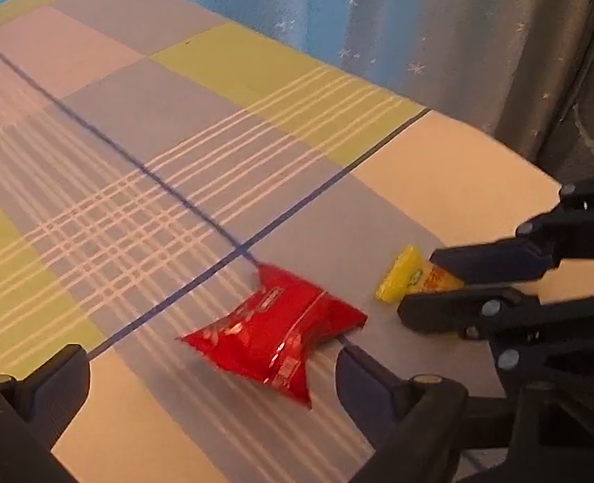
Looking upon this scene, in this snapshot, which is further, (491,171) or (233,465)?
(491,171)

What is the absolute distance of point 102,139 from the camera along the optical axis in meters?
0.28

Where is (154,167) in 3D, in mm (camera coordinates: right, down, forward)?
(-75, -39, 265)

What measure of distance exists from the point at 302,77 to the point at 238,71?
0.04 metres

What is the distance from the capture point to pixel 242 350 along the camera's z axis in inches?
6.80

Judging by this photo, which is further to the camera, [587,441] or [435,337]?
[435,337]

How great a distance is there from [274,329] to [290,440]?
4.3cm

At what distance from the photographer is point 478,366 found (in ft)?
0.68

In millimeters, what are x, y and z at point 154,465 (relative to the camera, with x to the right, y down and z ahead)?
(-49, 81, 168)

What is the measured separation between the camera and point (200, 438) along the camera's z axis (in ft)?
0.58

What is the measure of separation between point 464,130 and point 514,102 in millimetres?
1016

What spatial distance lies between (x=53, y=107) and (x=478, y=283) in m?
0.27

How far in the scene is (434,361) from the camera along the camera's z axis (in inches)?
8.12

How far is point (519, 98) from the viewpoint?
116.2 cm

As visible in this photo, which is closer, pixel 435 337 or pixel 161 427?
pixel 161 427

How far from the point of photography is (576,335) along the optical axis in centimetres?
14.4

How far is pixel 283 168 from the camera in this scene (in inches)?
10.65
